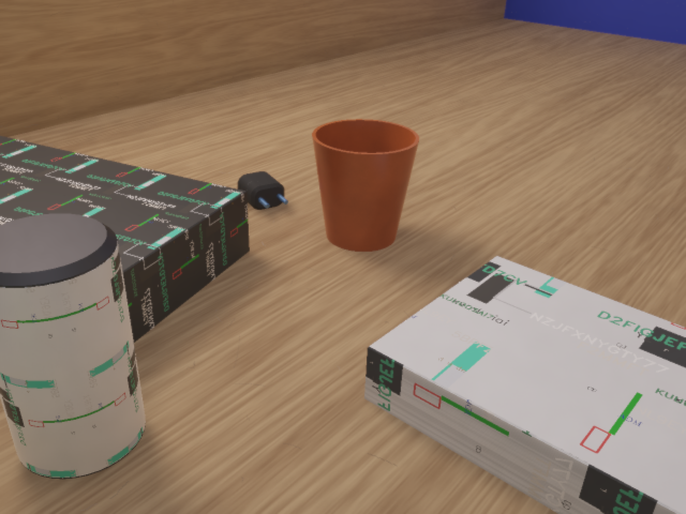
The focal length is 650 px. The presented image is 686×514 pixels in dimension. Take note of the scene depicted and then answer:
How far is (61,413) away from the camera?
1.010 ft

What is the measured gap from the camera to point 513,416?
326 mm

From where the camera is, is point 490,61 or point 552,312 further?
point 490,61

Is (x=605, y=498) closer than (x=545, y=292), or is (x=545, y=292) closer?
(x=605, y=498)

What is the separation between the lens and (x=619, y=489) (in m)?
0.29

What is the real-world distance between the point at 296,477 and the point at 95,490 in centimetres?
10.0

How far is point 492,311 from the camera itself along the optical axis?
408mm

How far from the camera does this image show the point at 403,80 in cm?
106.1

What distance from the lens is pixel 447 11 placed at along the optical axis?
1425 mm

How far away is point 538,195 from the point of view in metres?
0.67

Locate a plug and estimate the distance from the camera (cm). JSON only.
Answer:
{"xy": [262, 190], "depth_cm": 60.7}

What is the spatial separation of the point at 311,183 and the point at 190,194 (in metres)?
0.19

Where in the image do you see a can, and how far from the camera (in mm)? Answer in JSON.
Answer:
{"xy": [66, 346], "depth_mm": 293}

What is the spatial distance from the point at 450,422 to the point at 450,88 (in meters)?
0.77

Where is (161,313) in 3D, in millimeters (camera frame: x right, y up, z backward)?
(-126, -39, -452)

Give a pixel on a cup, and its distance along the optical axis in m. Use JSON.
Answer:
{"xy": [363, 180], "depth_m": 0.510}

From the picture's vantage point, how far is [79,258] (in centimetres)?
28.6

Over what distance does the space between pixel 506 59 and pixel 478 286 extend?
90.8 centimetres

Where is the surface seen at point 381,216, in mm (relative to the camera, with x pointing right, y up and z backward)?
(31, 33, -534)

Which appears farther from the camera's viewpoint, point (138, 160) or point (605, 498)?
point (138, 160)
